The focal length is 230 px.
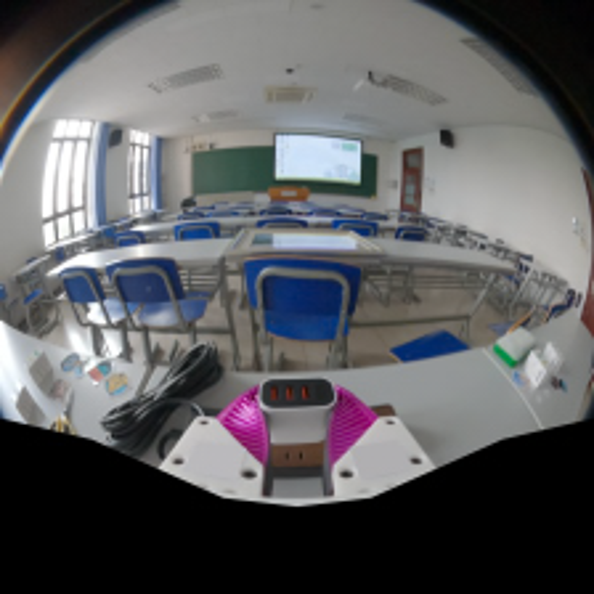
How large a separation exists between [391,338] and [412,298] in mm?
890

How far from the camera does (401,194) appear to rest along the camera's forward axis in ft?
19.585

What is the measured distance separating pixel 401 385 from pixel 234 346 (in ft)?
3.969

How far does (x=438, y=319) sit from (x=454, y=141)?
180.63 inches

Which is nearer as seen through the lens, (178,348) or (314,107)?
(178,348)

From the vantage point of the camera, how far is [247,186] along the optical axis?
19.363 ft

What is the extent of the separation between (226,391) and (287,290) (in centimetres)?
51.1

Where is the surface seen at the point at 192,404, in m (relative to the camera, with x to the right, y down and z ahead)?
(-0.113, 0.116, 0.211)

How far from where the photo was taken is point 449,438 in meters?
0.193

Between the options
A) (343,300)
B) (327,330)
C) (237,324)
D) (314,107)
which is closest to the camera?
(343,300)

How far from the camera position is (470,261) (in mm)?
990

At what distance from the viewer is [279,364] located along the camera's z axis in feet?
4.567

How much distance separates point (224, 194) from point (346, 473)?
6.787m

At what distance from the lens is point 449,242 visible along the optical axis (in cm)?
387.7

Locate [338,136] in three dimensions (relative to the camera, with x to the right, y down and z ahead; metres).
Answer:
(1.205, -4.720, 5.600)

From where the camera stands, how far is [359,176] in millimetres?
6197

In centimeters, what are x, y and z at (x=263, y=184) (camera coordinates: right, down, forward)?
(-94.0, -313.7, 594.5)

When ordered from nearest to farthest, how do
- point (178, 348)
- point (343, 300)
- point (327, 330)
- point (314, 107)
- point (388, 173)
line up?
point (343, 300)
point (327, 330)
point (178, 348)
point (314, 107)
point (388, 173)

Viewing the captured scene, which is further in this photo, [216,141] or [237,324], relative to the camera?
[216,141]

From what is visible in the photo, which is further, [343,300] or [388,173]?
[388,173]

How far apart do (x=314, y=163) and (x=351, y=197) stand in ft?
5.050

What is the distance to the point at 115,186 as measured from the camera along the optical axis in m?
3.404

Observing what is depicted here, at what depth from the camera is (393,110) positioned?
10.557ft
